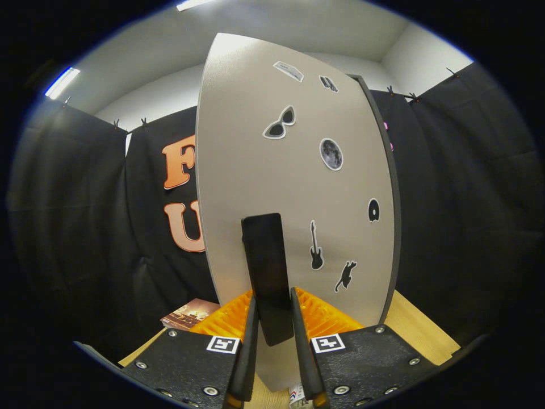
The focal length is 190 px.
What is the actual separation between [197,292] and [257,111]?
102.1cm

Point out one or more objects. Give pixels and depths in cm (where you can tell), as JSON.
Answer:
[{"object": "guitar", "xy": [315, 249]}, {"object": "dark edge strip", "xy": [397, 204], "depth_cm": 31.1}, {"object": "shoe cabinet door", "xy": [295, 188], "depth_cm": 19.5}, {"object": "small round disc", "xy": [373, 211]}, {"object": "moon", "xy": [331, 154]}]

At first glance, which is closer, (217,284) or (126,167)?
(217,284)

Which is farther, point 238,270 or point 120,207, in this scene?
point 120,207

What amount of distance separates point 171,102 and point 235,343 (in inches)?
55.34

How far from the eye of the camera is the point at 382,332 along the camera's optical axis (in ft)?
0.20

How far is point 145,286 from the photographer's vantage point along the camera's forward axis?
0.77 m

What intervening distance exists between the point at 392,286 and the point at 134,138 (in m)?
1.48

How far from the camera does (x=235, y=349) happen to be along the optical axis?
0.06m

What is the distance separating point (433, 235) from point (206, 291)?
132.6 centimetres

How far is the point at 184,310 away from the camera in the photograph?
1.897ft

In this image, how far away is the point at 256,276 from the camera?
144mm

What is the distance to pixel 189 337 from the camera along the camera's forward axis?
0.07 meters

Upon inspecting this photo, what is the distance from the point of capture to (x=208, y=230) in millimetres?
140

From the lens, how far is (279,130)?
189 mm

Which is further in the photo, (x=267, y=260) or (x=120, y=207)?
(x=120, y=207)

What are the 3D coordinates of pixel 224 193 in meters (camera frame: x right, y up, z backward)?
(-0.040, 0.011, -0.152)

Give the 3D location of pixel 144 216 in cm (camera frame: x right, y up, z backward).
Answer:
(-72.3, -7.0, -86.9)
